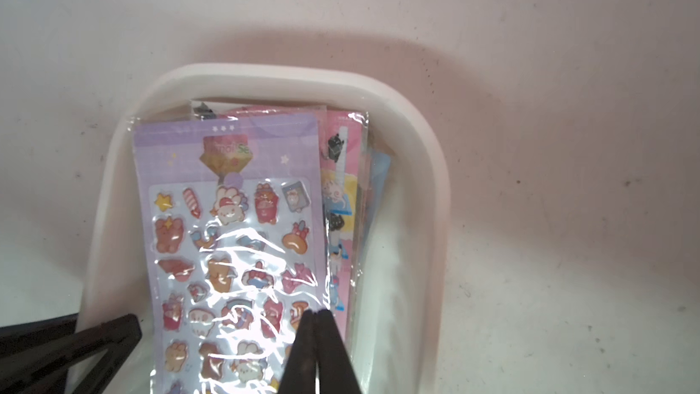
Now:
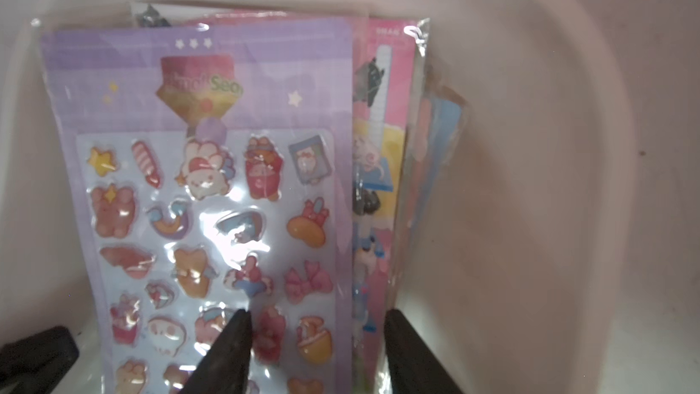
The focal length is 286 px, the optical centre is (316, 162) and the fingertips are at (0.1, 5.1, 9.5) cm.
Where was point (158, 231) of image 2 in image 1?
[197, 247]
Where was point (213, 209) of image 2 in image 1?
[234, 231]
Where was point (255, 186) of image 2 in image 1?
[261, 214]
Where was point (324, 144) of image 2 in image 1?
[303, 187]
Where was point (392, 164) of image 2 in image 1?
[350, 198]
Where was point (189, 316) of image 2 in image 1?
[217, 306]
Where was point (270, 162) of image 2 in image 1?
[270, 199]
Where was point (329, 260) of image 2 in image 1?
[310, 262]
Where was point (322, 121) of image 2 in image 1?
[302, 173]
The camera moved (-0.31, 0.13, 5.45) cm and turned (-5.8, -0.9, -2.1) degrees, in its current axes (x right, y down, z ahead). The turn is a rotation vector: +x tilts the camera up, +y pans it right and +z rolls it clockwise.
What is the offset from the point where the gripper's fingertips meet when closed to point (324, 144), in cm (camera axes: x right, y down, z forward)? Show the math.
Same point in image 1: (303, 187)
Lens distortion: small, but non-square pixels can throw off triangulation
Depth by eye ≈ 9.2 cm
Right of the camera = (x − centre x) × depth ÷ focal length = (324 − 316) × 9.2 ÷ 286 = 0.3 cm
Down from the camera = (y − centre y) × depth ÷ focal length = (144 − 162) × 9.2 ÷ 286 = -0.6 cm
From the fingertips = (right, down, depth) − fingertips = (0.3, -0.6, 9.2) − (0.1, 5.1, 9.5) = (0.2, -5.7, -0.3) cm
Between the fingers? no
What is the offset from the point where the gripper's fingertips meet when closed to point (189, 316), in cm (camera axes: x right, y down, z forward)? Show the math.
Same point in image 1: (217, 306)
Lens distortion: small
With the camera's turn undone = (217, 306) rotated by (5.8, 0.9, 2.1) degrees = (222, 267)
Parallax in y = 267 − 316 = -49 px
Pixels from centre = 267 − 162 = 105 px
Depth = (focal length × move down − pixels from centre × move ahead) ÷ parallax = (286 × 0.13 − 105 × 5.45) ÷ (-49) = (37.18 − 572.25) ÷ (-49) = -535.07 ÷ (-49) = 10.9 cm
Right of the camera ≈ -4.9 cm
Down from the camera ≈ 5.5 cm
From the fingertips = (right, down, depth) − fingertips = (-4.9, 5.5, 10.9) − (0.1, 5.1, 9.5) = (-5.0, 0.4, 1.4) cm
Between the fingers? maybe
